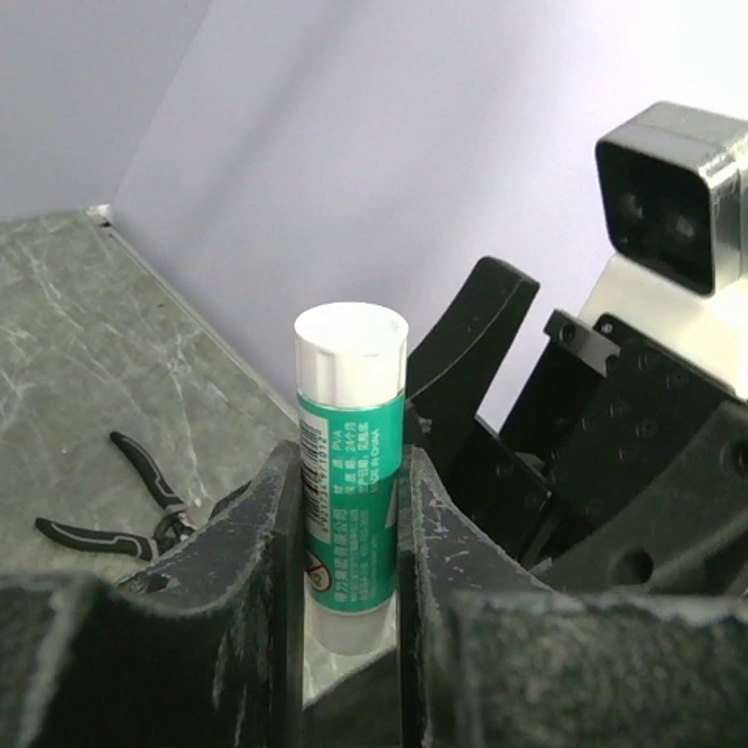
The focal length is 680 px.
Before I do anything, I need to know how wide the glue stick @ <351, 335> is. about 0.7 in
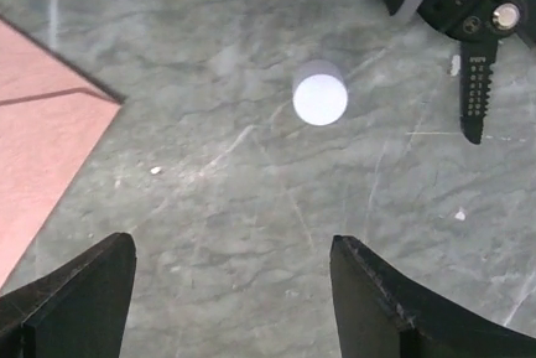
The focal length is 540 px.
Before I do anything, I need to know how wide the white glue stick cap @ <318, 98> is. about 0.8 in
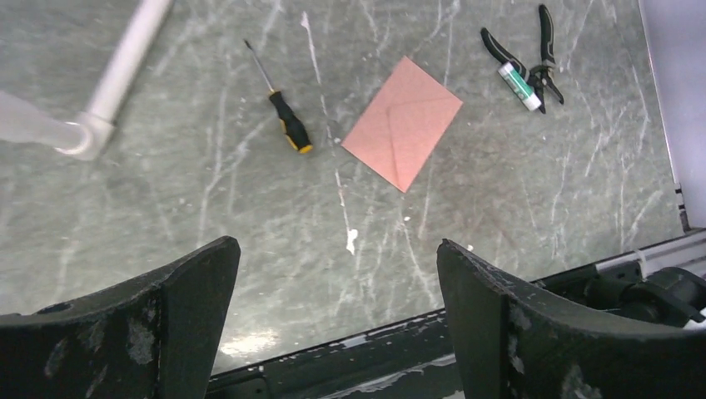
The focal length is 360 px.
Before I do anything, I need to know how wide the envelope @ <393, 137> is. about 4.3 in
